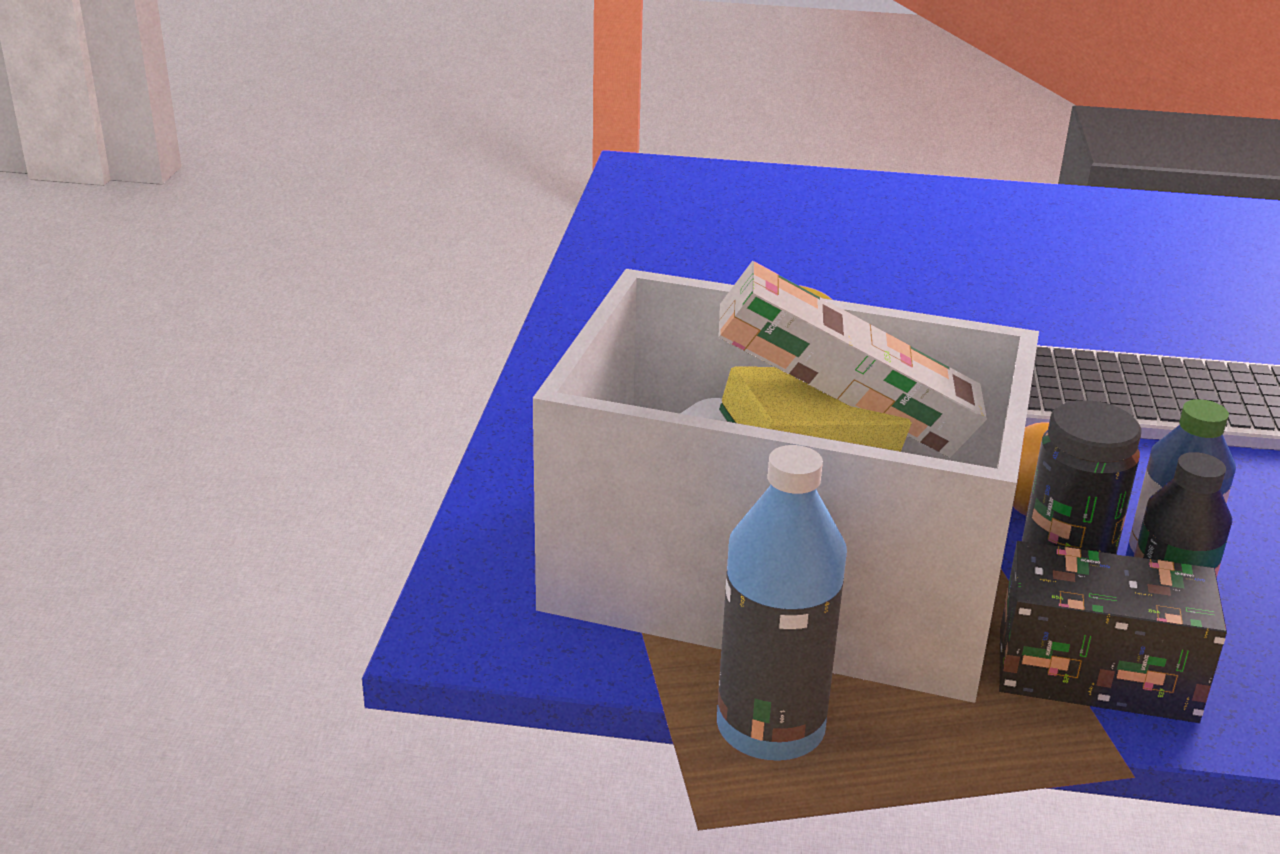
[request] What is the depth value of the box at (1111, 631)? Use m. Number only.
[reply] 0.92
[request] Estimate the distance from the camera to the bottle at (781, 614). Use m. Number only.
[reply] 0.84
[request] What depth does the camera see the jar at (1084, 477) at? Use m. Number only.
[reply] 0.96
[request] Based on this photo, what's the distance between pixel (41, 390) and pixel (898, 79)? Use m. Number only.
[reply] 2.87
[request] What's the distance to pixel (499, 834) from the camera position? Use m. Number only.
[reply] 1.97
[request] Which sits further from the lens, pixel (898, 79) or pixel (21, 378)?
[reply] pixel (898, 79)
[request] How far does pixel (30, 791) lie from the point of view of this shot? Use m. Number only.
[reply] 2.01
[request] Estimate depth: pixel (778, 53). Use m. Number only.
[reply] 4.90
